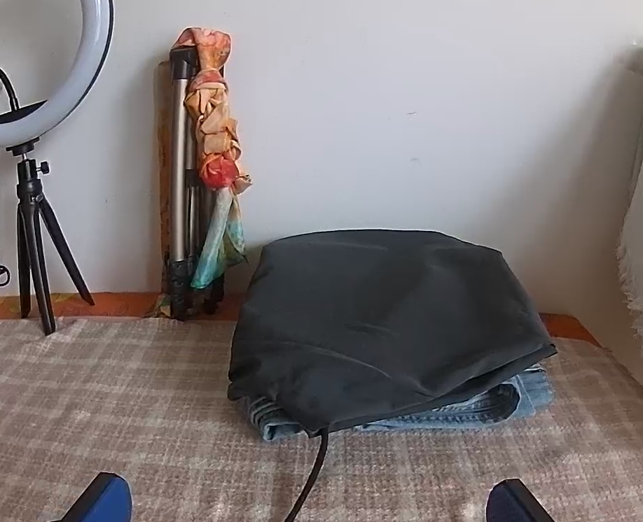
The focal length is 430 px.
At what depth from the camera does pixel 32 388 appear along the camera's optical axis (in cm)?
32.9

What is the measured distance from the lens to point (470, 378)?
28.3cm

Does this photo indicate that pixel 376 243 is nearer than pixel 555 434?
No

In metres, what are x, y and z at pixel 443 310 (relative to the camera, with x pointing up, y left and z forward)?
(-0.038, -0.099, 0.341)

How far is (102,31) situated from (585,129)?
55.6 centimetres

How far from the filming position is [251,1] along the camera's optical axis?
41.4 cm

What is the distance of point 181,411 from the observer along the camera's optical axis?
31.7 cm

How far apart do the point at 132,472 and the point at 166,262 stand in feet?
0.86

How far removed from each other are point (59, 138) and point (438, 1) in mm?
472

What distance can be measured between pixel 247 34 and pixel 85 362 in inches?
15.14

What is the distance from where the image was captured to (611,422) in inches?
12.55

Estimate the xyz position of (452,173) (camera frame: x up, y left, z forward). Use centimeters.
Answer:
(10.8, -15.2, 48.6)

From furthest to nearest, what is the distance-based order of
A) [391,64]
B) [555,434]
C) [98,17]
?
[391,64]
[98,17]
[555,434]

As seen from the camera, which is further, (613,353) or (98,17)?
(613,353)

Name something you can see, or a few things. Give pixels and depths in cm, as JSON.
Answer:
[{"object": "black drawstring", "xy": [292, 516], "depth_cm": 22.4}, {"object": "scarf", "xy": [204, 166], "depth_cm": 41.2}, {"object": "small tripod", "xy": [29, 215], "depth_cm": 40.7}]

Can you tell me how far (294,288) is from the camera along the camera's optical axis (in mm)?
373

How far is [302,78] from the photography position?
45.0 centimetres

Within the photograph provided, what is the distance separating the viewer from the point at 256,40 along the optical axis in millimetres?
432
